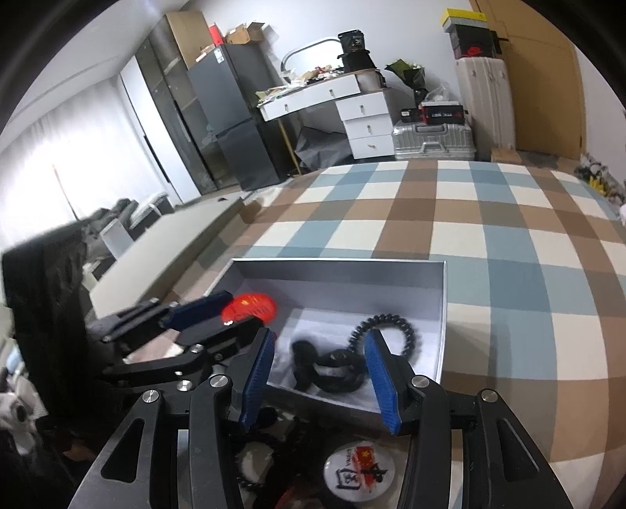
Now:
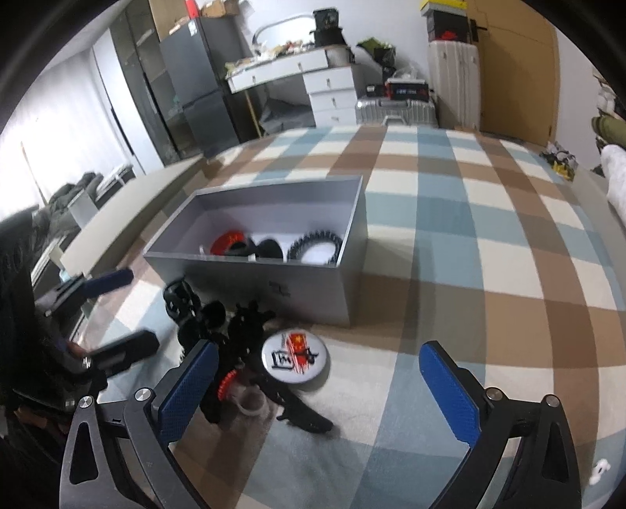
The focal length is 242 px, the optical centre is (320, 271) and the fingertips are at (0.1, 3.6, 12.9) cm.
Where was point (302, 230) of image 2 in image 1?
[366, 312]
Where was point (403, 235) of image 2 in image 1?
[478, 317]
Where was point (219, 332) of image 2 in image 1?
[272, 435]
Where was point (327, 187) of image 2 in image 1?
[405, 269]
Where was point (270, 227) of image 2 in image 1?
[327, 304]
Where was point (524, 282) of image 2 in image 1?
[594, 361]
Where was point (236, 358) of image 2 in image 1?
[295, 475]
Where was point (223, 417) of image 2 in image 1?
out of view
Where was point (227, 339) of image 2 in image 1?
[283, 443]
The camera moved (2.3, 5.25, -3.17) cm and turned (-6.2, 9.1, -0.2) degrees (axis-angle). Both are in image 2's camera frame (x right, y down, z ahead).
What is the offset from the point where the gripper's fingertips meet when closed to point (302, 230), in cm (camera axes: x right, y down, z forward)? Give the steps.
Same point in image 1: (366, 312)
Lens distortion: small
With the camera's turn undone = (366, 312) rotated by (6.2, -9.1, 0.2) degrees = (327, 285)
Parallax in y = 285 - 230 = 55 px
Pixels from centre = 285 - 271 = 14 px
Depth = (focal length * move down - pixels from centre * move ahead) / parallax = (242 * 5.25 - 14 * (-3.17)) / 55 = (1270.5 - (-44.38)) / 55 = 1314.88 / 55 = 23.9 cm
Right of the camera = (x - centre x) * depth / focal length = (302 - 320) * 23.9 / 242 = -1.8 cm
Down from the camera = (y - centre y) * depth / focal length = (230 - 271) * 23.9 / 242 = -4.0 cm
Offset = (right, down, depth) - fingertips = (-1.8, -4.0, 23.9) - (0.1, 3.6, 12.9) = (-1.9, -7.6, 11.0) cm
Between the fingers? no
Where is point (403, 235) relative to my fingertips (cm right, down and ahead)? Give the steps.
Same point in image 1: (478, 317)
Lens distortion: too large to triangulate
Estimated depth ~ 21.9 cm
Right of the camera ~ 7.9 cm
Down from the camera ~ -3.5 cm
Offset = (right, down, depth) - fingertips = (7.9, -3.5, 21.9) - (0.1, 3.6, 12.9) = (7.8, -7.1, 9.0) cm
Between the fingers? no
